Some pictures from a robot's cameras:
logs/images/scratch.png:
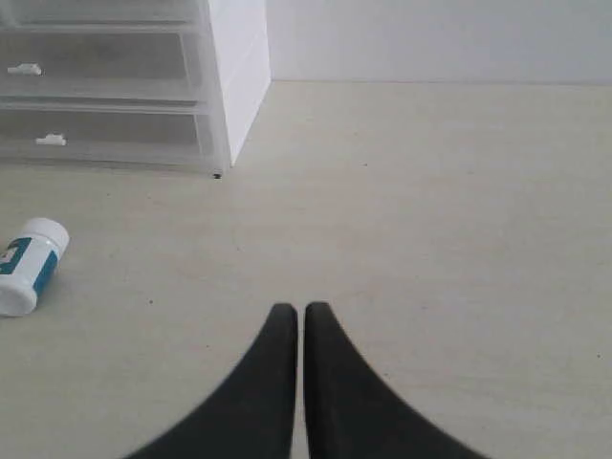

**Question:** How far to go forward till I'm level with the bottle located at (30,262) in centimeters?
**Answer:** 20.4

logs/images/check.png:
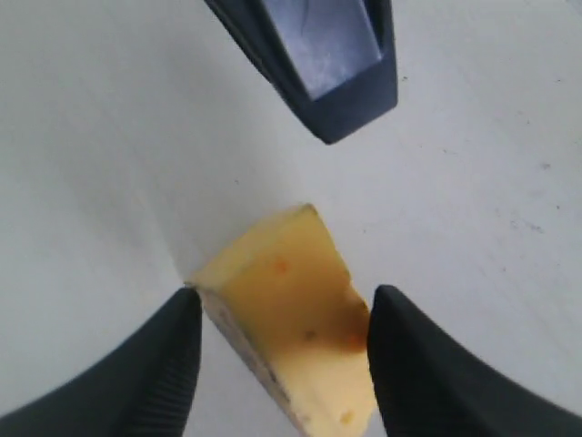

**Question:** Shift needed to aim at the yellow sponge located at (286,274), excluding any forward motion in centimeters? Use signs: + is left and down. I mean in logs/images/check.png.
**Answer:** (+0.0, -1.4)

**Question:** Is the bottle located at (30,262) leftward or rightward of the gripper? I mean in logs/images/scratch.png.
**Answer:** left

